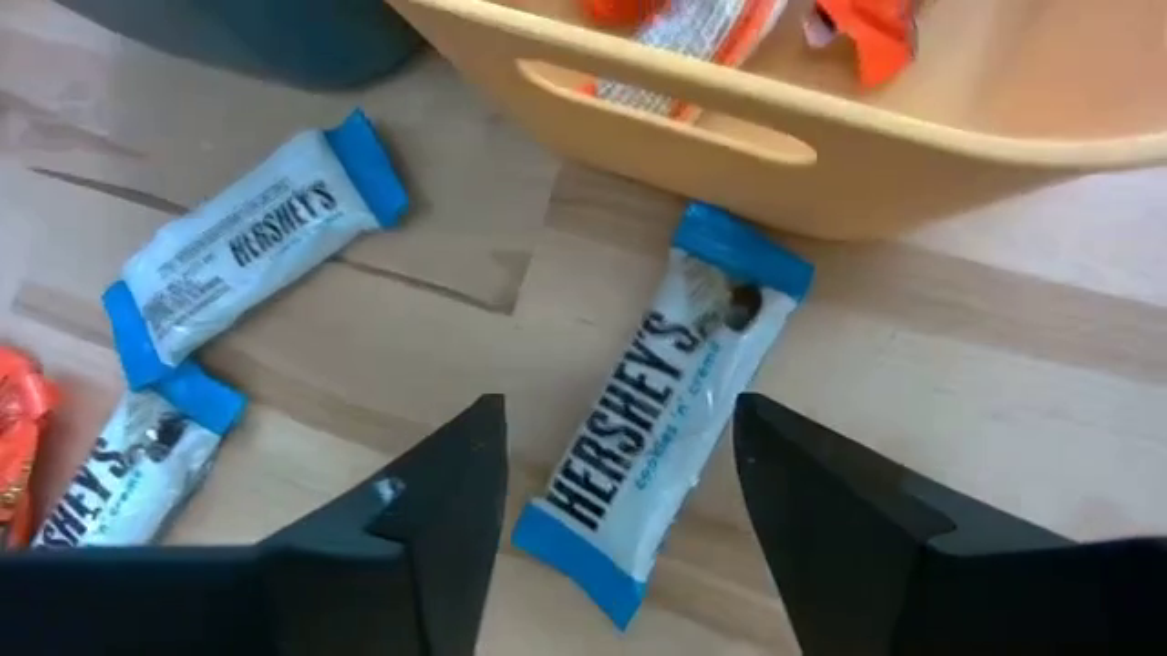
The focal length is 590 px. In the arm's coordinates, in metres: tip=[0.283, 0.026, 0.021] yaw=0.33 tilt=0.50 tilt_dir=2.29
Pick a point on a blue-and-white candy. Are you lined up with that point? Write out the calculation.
Blue-and-white candy: pixel (659, 429)
Where the gripper would land: (652, 417)
Gap right in the image ≈ 0.001 m
Gap up in the image ≈ -0.003 m
Image right, in the arm's axes = (cos(yaw), sin(yaw)) = (cos(0.33), sin(0.33)) = (0.946, 0.324)
Image up, in the arm's axes = (-sin(yaw), cos(yaw)) = (-0.324, 0.946)
Move = gap right · image right + gap up · image up = 0.001 · (0.946, 0.324) + (-0.003) · (-0.324, 0.946) = (0.002, -0.003) m
New position = tip + move = (0.283, 0.026) + (0.002, -0.003) = (0.285, 0.023) m
Distance to move = √(0.002² + (-0.003)²) = 0.004 m
Lined up (within 0.02 m)? 0.004 < 0.02, so yes
